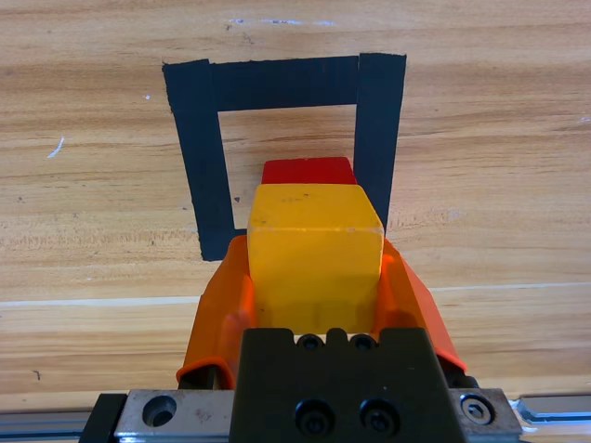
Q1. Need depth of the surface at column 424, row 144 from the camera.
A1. About 17.4 cm.

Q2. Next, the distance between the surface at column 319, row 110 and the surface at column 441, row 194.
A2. About 7.7 cm apart.

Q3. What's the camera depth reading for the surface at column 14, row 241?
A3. That's 20.0 cm.

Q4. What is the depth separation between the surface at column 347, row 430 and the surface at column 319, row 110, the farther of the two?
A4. My estimate is 10.3 cm.

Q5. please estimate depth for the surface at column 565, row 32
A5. Depth: 14.9 cm.

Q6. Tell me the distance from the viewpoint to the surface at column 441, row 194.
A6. 18.7 cm or so.

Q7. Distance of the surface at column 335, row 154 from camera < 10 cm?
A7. no

